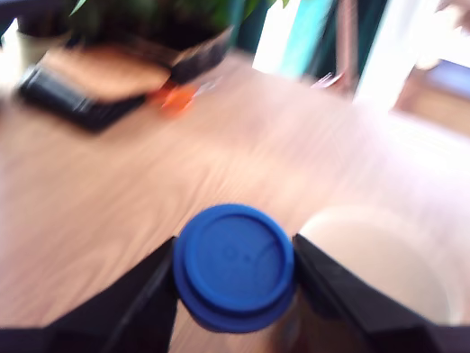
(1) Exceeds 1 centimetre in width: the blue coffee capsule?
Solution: yes
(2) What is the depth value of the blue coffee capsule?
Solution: Its depth is about 10.6 centimetres.
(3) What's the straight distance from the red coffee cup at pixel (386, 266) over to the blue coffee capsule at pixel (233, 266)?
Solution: Roughly 17.4 centimetres.
